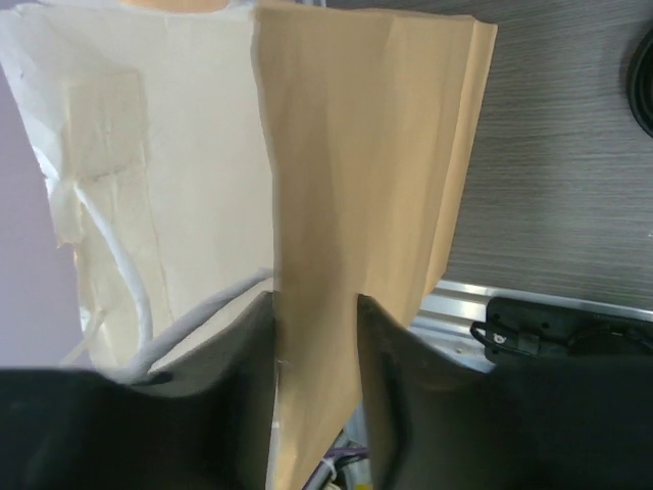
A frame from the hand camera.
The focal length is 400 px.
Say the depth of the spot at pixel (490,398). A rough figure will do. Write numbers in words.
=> three centimetres
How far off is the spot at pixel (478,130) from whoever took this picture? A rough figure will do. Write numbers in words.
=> thirty-two centimetres
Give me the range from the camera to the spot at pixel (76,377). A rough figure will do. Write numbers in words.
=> three centimetres
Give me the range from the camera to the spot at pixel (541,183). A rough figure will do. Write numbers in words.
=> thirty-one centimetres
